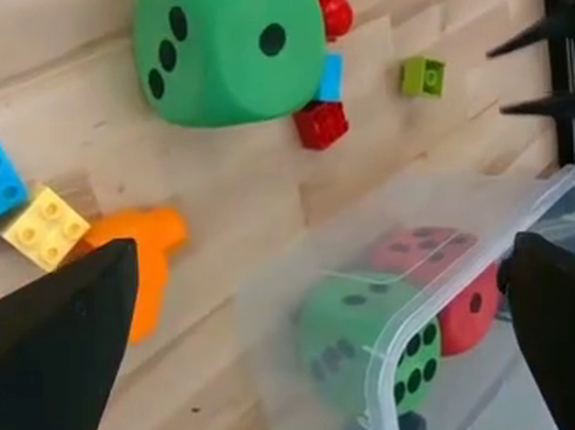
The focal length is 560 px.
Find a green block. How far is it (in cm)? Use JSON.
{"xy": [227, 19], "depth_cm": 26.5}
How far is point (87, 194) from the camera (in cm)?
31.0
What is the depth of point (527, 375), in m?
0.45
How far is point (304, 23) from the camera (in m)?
0.30
